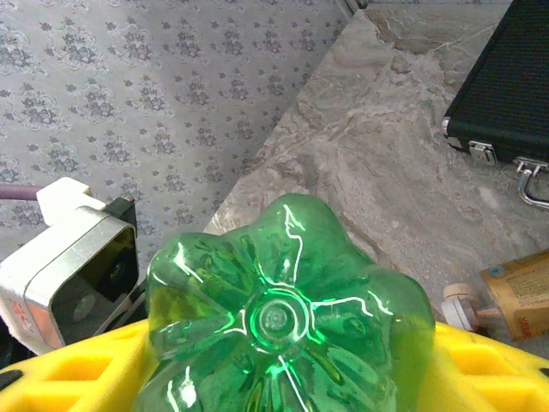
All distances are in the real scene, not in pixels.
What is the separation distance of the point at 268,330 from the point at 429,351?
0.111ft

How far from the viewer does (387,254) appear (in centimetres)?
44.4

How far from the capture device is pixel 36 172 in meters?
0.56

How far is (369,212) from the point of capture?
486 mm

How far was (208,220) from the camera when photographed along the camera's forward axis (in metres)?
0.78

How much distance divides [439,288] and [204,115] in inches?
20.29

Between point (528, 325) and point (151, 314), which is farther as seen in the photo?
point (528, 325)

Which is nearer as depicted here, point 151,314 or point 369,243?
point 151,314

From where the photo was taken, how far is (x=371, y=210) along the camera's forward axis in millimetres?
485

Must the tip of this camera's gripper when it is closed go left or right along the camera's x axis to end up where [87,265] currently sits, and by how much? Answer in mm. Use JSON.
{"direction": "left", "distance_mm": 69}

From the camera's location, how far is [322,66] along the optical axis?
69.1 centimetres

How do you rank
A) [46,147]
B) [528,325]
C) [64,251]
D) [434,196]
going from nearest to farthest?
1. [64,251]
2. [528,325]
3. [434,196]
4. [46,147]

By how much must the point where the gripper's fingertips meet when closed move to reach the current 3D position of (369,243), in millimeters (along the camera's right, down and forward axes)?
(129, 16, 374)

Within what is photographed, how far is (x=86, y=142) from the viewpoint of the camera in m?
0.58

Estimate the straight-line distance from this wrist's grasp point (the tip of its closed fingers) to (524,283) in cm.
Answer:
27.6

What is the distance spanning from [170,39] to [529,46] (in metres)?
0.52

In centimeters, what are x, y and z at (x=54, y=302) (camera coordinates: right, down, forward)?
(-7.4, 3.2, 11.1)

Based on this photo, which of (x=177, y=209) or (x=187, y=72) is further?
(x=177, y=209)

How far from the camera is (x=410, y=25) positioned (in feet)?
1.90

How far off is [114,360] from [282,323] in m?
0.04

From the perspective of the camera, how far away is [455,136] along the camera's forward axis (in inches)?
15.40

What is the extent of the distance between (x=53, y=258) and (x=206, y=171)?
0.62 meters

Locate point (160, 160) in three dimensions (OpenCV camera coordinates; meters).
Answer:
(-0.227, -0.092, 0.661)

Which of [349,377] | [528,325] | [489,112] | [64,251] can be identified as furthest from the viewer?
[489,112]

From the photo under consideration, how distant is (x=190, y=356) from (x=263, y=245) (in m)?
0.03

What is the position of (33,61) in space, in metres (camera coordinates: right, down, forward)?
(-0.360, -0.216, 0.493)

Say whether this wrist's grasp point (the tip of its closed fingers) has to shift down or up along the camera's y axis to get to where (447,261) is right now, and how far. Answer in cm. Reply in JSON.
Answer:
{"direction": "down", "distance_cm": 3.0}
